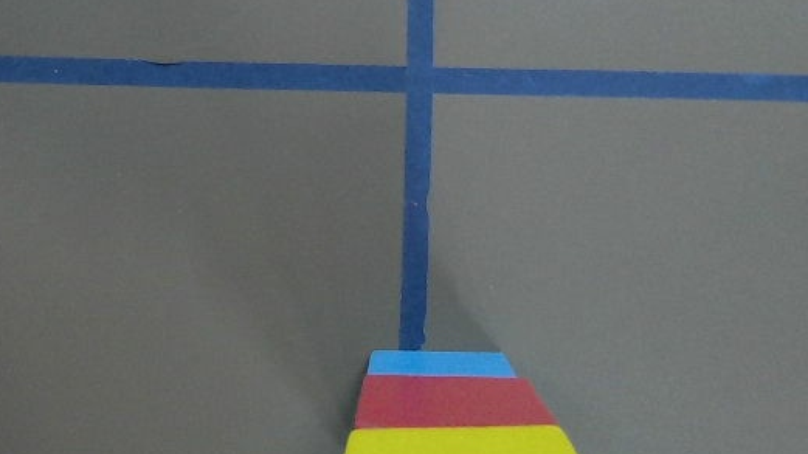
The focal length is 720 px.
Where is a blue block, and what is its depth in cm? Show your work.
Pixel: (385, 363)
Opposite edges: (370, 362), (509, 365)
Span in pixels = √((509 − 370)² + (365 − 362)²) = 139 px
Physical span ≈ 4.9 cm
Distance from the camera = focal length × physical span ÷ span in pixels = 720 × 4.9 ÷ 139 = 25.4 cm
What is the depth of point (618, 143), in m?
0.272
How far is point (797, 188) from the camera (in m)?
0.272
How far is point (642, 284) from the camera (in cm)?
27.2
